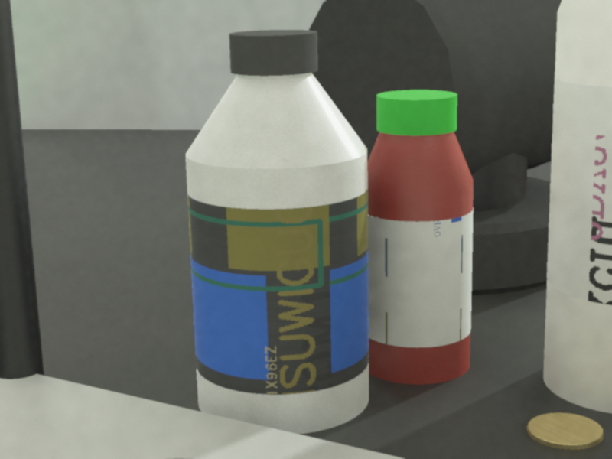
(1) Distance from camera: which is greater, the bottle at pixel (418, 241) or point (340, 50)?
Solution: point (340, 50)
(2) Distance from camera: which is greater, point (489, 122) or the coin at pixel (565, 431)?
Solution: point (489, 122)
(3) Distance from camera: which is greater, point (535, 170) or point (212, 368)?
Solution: point (535, 170)
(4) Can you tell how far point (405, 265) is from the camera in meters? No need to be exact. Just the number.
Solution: 0.39
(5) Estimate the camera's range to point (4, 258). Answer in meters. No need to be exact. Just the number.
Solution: 0.37
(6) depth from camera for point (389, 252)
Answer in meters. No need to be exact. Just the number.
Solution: 0.39
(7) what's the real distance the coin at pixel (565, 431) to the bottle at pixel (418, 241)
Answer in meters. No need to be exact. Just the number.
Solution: 0.08
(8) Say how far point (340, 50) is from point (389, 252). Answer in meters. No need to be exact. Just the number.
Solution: 0.16
